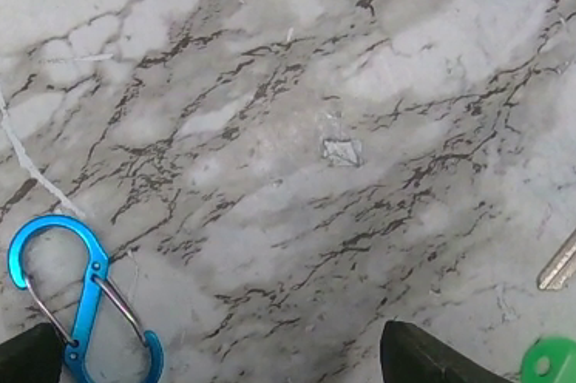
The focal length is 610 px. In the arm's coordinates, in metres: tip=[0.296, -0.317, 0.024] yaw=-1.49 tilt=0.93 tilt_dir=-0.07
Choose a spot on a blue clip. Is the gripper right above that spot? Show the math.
Blue clip: pixel (94, 280)
Going straight down, the gripper lands at: (213, 333)
Offset right in the image ≈ -0.031 m
Offset up in the image ≈ 0.015 m
Image right, in the arm's axes = (cos(yaw), sin(yaw)) = (cos(-1.49), sin(-1.49)) = (0.081, -0.997)
Image up, in the arm's axes = (-sin(yaw), cos(yaw)) = (0.997, 0.081)
Move = offset right · image right + offset up · image up = -0.031 · (0.081, -0.997) + 0.015 · (0.997, 0.081) = (0.012, 0.032) m
Target = tip + move = (0.296, -0.317) + (0.012, 0.032) = (0.308, -0.285) m
Distance to move = √(0.012² + 0.032²) = 0.034 m
Lined up (within 0.02 m)? 0.034 ≥ 0.02, so no
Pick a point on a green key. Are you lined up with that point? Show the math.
Green key: pixel (561, 369)
Going straight down, the gripper lands at: (213, 333)
Offset right in the image ≈ 0.102 m
Offset up in the image ≈ -0.012 m
Image right, in the arm's axes = (cos(yaw), sin(yaw)) = (cos(-1.49), sin(-1.49)) = (0.081, -0.997)
Image up, in the arm's axes = (-sin(yaw), cos(yaw)) = (0.997, 0.081)
Move = offset right · image right + offset up · image up = 0.102 · (0.081, -0.997) + (-0.012) · (0.997, 0.081) = (-0.004, -0.103) m
Target = tip + move = (0.296, -0.317) + (-0.004, -0.103) = (0.292, -0.420) m
Distance to move = √((-0.004)² + (-0.103)²) = 0.103 m
Lined up (within 0.02 m)? 0.103 ≥ 0.02, so no
